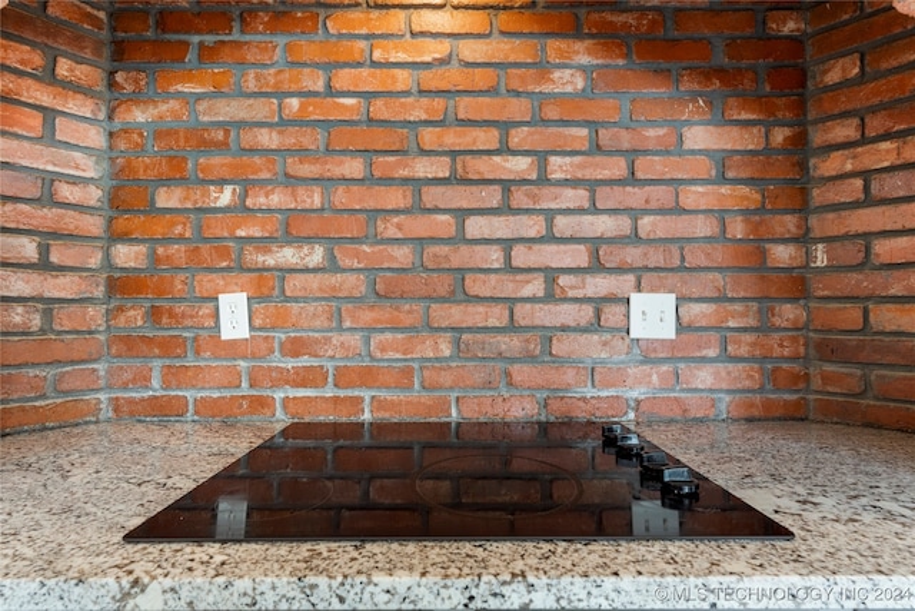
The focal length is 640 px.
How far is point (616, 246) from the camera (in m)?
1.255
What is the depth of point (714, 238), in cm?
125.3
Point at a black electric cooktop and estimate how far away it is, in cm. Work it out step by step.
Position in the image: (456, 485)
Edges: (130, 531), (788, 531)
Span in pixels = 788 - 130 = 658 px
Physical span: about 84.2 cm
Depth = focal length * physical span / span in pixels = 640 * 84.2 / 658 = 81.9 cm
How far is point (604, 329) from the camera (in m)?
1.254
